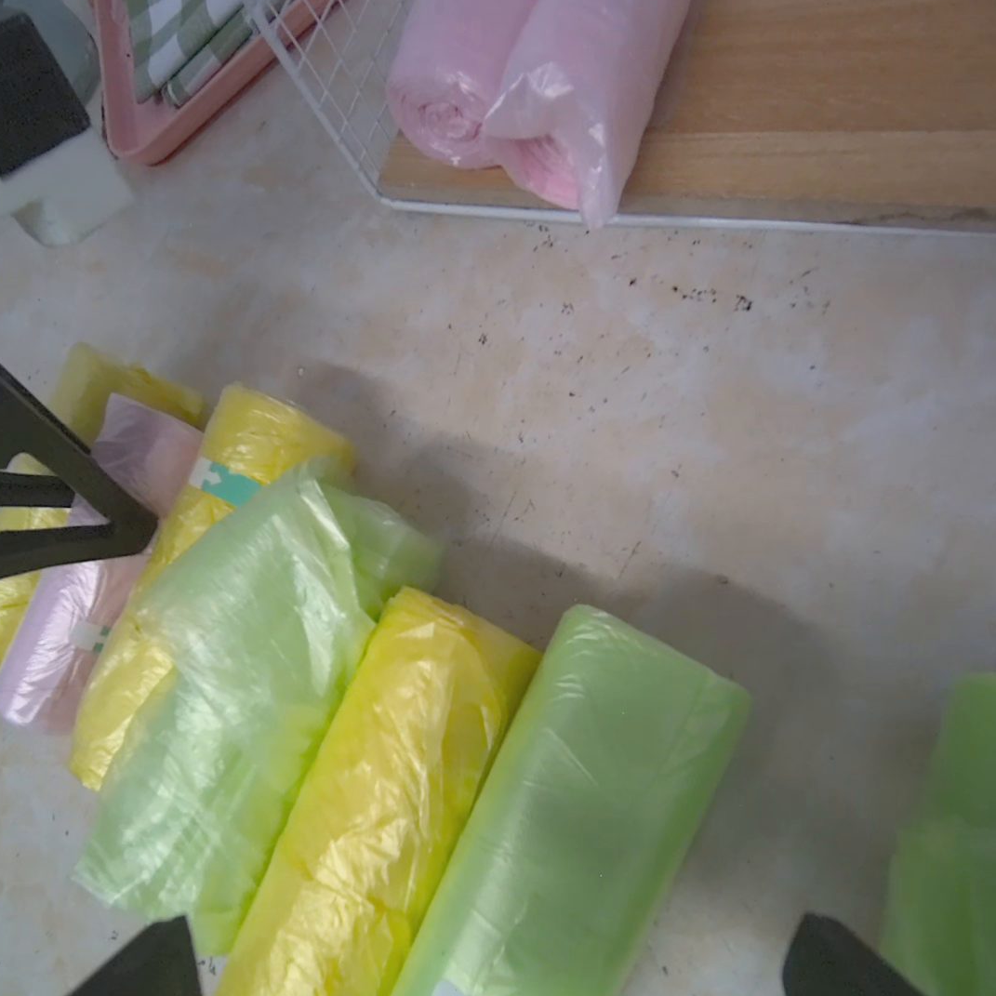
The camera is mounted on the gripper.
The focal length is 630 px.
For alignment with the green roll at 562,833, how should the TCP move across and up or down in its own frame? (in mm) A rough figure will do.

right: 14 millimeters, down: 22 millimeters

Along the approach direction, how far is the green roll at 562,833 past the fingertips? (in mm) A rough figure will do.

39 millimeters

